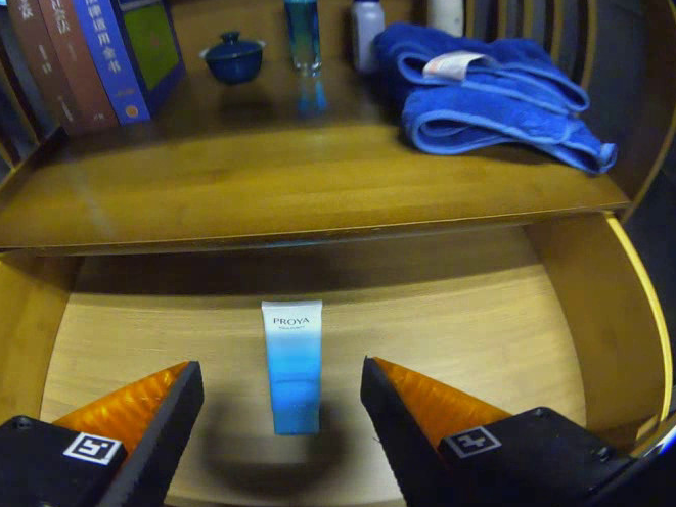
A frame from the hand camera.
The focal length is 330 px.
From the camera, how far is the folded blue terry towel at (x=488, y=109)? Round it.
Roughly 18cm

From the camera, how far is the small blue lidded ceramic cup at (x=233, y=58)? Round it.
Roughly 27cm

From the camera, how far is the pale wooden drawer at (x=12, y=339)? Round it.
Roughly 16cm

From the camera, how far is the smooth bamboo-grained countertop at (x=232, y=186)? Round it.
Roughly 20cm

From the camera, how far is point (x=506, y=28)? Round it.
Roughly 26cm

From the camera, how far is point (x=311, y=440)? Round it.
Roughly 20cm

